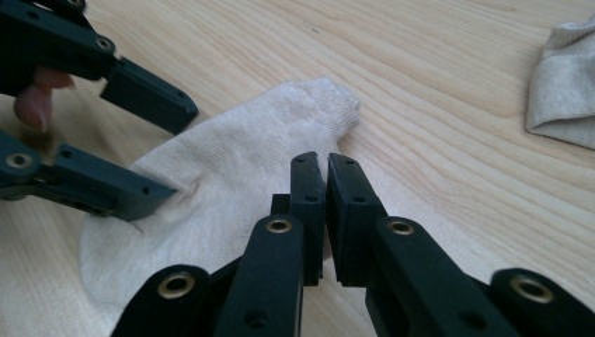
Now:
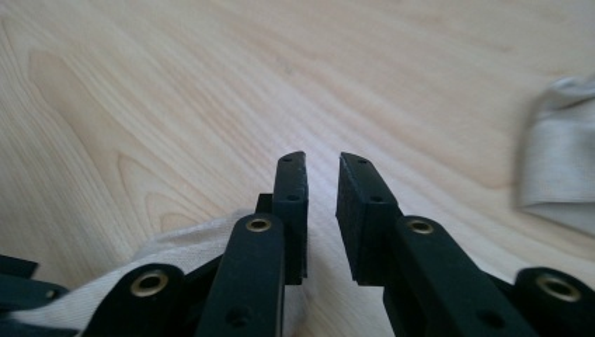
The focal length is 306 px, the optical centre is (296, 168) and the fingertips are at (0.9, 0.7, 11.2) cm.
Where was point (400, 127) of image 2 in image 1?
[418, 71]
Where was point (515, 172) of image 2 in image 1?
[523, 104]
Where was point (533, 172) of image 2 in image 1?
[540, 97]
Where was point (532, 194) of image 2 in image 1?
[540, 115]
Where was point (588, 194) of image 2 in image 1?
[589, 108]
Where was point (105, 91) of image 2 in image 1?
[151, 50]
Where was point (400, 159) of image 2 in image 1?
[421, 95]
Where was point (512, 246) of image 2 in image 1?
[524, 159]
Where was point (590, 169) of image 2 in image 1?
[589, 88]
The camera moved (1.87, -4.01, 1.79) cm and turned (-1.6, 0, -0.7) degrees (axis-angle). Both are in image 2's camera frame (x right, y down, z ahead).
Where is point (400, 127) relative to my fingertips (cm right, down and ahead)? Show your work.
Match in image 1: (418, 71)
Lens distortion: small
With the camera's turn undone = (418, 71) rotated by (1.6, 0, 0.7) degrees = (420, 63)
Disparity in y = 63 - 127 = -64 px
Pixels from centre = 63 - 168 = -105 px
Depth = (focal length * move down - pixels from centre * move ahead) / disparity = (306 * (-4.01) - (-105) * 1.79) / (-64) = (-1227.06 - (-187.95)) / (-64) = -1039.11 / (-64) = 16.2 cm
Right of the camera = (x - centre x) * depth / focal length = (400 - 296) * 16.2 / 306 = 5.5 cm
Down from the camera = (y - centre y) * depth / focal length = (127 - 168) * 16.2 / 306 = -2.2 cm
From the fingertips = (right, down, depth) - fingertips = (5.5, -2.2, 16.2) - (0.9, 0.7, 11.2) = (4.6, -2.9, 5.0) cm
Between the fingers? no
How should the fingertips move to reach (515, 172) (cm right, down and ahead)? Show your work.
Match in image 1: (523, 104)
Lens distortion: small
With the camera's turn undone = (523, 104) rotated by (1.6, 0, 0.7) degrees = (525, 98)
Disparity in y = 98 - 172 = -74 px
Pixels from centre = 98 - 168 = -70 px
Depth = (focal length * move down - pixels from centre * move ahead) / disparity = (306 * (-4.01) - (-70) * 1.79) / (-74) = (-1227.06 - (-125.3)) / (-74) = -1101.76 / (-74) = 14.9 cm
Right of the camera = (x - centre x) * depth / focal length = (515 - 296) * 14.9 / 306 = 10.7 cm
Down from the camera = (y - centre y) * depth / focal length = (172 - 168) * 14.9 / 306 = 0.2 cm
From the fingertips = (right, down, depth) - fingertips = (10.7, 0.2, 14.9) - (0.9, 0.7, 11.2) = (9.8, -0.5, 3.7) cm
Between the fingers? no
